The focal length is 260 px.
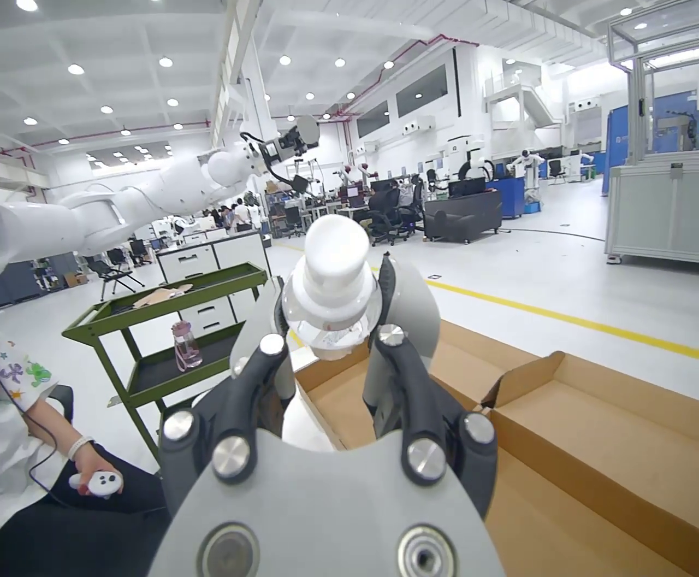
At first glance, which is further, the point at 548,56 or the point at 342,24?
the point at 548,56

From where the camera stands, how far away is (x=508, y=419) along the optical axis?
36.8 centimetres

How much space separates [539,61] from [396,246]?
17.116 ft

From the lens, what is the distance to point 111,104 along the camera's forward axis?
500.0 centimetres

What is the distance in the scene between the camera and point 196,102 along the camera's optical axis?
5810mm

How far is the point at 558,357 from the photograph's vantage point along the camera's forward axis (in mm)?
487

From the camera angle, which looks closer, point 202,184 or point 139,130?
point 202,184

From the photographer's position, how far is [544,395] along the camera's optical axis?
0.423 meters

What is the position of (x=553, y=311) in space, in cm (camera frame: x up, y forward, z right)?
(-24.4, 172.1, 148.6)

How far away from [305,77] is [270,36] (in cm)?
175.6

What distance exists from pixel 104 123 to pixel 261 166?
773.8 cm

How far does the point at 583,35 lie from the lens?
4.367m

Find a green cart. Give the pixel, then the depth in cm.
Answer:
(166, 307), 94.9 cm

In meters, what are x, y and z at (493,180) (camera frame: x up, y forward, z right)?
(1.587, 4.209, 2.579)

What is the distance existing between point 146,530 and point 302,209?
6210 mm

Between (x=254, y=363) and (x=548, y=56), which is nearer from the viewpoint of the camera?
(x=254, y=363)

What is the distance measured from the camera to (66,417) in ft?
2.227

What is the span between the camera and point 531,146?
17.751 feet

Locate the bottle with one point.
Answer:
[330,297]
